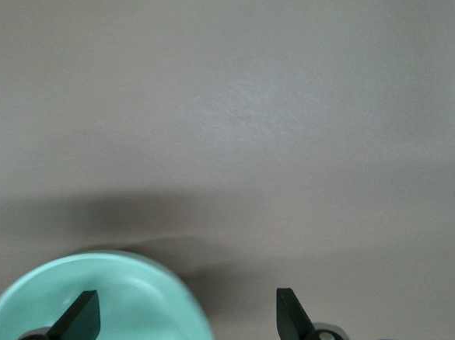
Left or right: which way must the jaws travel to line up with the green bowl at (155, 326)? Return JSON. -> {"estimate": "left"}
0.015 meters forward along the gripper axis — would that still leave it short of the green bowl at (155, 326)? Return JSON. -> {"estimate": true}
